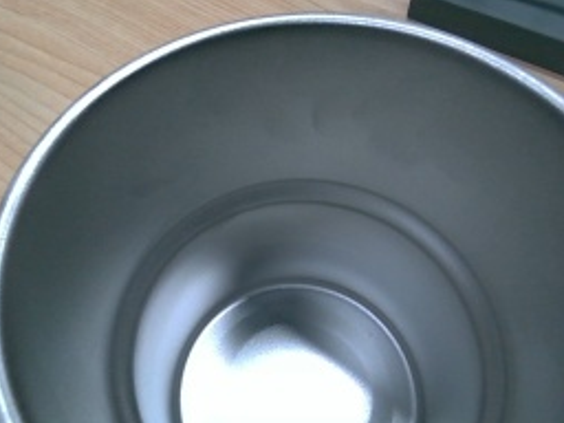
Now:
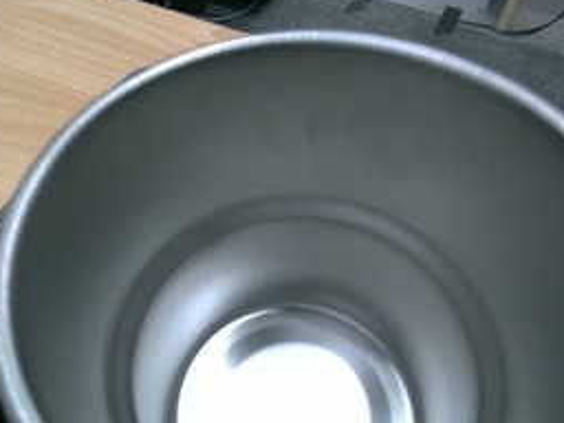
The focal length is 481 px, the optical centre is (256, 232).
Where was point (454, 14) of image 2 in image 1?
out of view
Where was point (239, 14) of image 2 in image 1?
out of view
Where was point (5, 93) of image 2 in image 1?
out of view
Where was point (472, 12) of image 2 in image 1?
out of view
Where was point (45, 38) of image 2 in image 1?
out of view
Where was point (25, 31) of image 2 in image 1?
out of view
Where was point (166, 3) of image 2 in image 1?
out of view
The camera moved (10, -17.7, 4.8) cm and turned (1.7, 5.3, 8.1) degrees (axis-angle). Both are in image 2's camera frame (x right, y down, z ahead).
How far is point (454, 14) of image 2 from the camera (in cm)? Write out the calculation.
Same point in image 1: out of view, so can't triangulate
Depth ~ 137.1 cm
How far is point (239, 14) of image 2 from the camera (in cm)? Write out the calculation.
Same point in image 1: out of view, so can't triangulate
Depth ~ 139.3 cm
